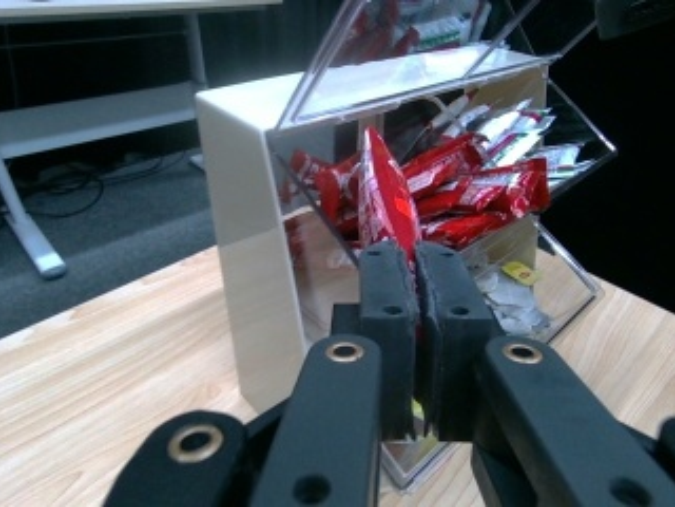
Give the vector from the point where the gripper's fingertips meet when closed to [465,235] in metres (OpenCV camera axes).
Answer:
(0.046, -0.016, 0.104)

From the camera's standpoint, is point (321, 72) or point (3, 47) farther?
point (3, 47)

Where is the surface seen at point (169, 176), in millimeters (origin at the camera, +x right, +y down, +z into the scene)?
(-726, -335, 2029)

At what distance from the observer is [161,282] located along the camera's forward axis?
0.50 meters

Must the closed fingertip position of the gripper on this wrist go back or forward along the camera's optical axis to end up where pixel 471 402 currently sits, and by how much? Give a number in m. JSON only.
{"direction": "back", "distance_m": 0.032}

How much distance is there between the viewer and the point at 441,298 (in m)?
0.08

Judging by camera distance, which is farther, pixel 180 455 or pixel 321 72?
pixel 321 72

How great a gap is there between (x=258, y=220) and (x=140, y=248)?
4.909ft

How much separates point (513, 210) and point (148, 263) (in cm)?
148.6

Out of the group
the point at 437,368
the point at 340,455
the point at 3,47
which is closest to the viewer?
the point at 340,455

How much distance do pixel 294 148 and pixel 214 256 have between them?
345mm

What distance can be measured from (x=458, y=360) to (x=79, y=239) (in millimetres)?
1803

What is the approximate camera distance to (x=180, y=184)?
6.488 ft

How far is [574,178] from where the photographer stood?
0.29m

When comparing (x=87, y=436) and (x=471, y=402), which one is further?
(x=87, y=436)

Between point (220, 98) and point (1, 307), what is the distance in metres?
1.44

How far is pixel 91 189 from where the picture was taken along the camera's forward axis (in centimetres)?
190.4

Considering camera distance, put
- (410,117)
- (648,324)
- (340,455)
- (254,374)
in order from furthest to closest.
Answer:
1. (648,324)
2. (254,374)
3. (410,117)
4. (340,455)

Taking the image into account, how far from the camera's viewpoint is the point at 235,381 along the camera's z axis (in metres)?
0.40

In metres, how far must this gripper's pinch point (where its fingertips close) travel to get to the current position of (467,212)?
0.13

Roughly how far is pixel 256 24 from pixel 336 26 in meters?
2.20

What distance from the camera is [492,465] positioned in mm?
71

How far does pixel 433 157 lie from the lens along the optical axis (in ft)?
0.84

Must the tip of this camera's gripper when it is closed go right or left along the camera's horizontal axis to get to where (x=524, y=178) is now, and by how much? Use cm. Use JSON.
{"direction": "right", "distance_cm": 8.3}

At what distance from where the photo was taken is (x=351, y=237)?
221mm

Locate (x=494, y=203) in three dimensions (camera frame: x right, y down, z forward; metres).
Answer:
(0.081, -0.026, 0.233)

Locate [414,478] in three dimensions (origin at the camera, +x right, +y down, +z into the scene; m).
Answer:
(0.044, 0.127, 0.256)
